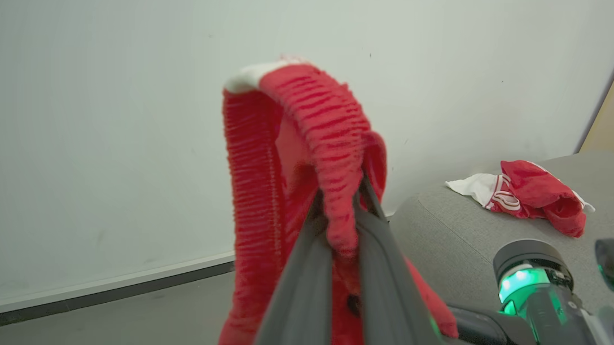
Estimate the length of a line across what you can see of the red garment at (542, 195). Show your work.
Real size ≈ 8.9 cm
Opposite edges: (535, 217), (550, 173)
Size in pixels = √((550 − 535)² + (217 − 173)²) = 46 px
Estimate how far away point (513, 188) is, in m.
0.55
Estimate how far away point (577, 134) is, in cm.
140.4
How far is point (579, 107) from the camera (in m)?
1.29
